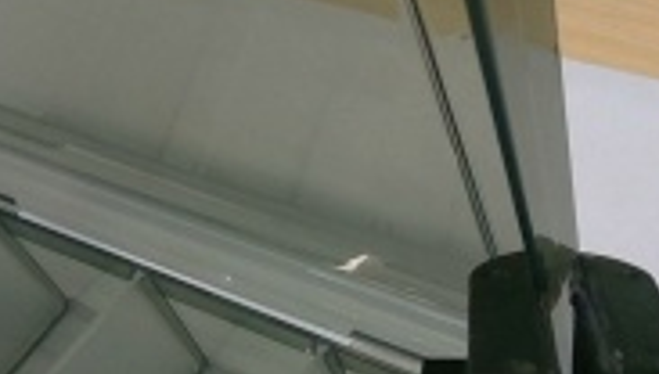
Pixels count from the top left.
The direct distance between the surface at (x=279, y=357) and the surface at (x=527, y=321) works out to 126mm.
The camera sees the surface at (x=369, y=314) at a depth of 160mm.
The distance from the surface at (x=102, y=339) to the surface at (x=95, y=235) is 28mm.
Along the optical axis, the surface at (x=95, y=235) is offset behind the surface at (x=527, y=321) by 112mm.
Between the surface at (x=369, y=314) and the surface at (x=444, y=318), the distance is 16mm.
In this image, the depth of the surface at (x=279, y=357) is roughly 201mm.
